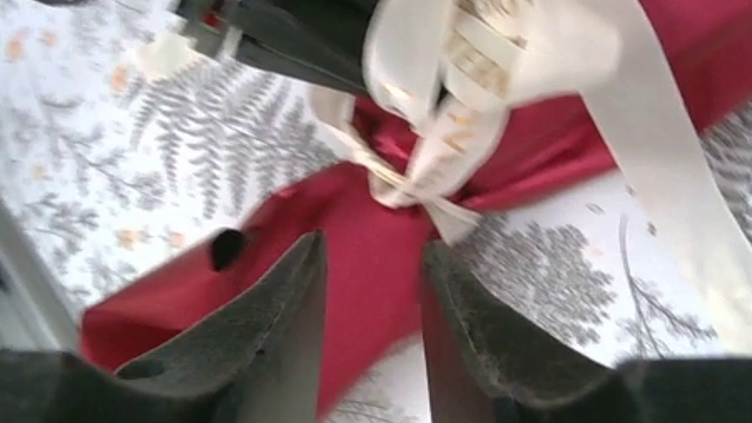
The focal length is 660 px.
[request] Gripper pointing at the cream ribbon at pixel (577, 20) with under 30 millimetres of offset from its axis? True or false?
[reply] false
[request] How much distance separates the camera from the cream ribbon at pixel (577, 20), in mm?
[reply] It's roughly 171 millimetres from the lens.
